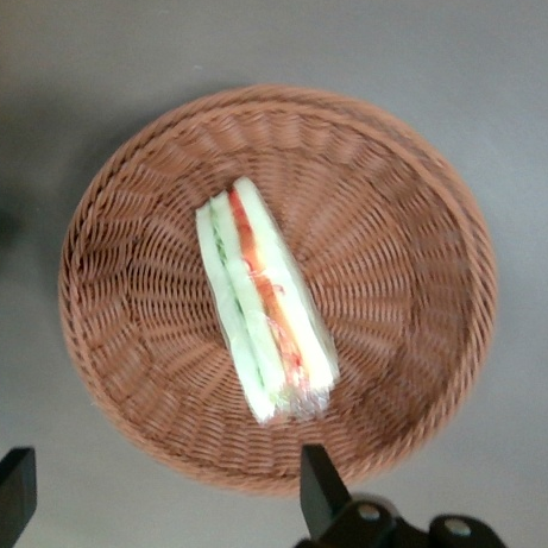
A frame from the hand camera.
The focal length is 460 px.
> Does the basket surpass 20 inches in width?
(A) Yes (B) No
B
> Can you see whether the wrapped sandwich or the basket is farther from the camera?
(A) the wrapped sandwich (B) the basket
B
